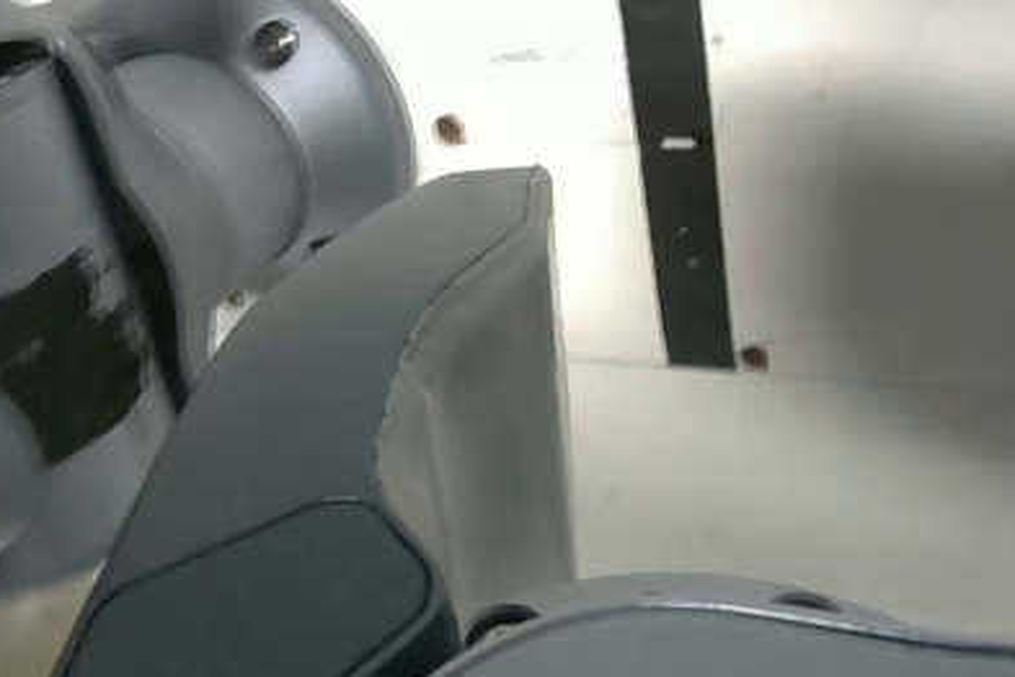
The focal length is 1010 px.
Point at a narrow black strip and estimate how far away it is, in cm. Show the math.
Location: (665, 76)
Opposite edges: (632, 85), (706, 77)
Span in the image = √((706 - 632)² + (85 - 77)²) = 74 px
Real span ≈ 1.8 cm
Distance = focal length · real span / span in the image = 1010 · 1.8 / 74 = 24.6 cm
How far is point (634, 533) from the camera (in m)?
0.326
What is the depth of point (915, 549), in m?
0.291
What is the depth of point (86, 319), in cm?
19.7
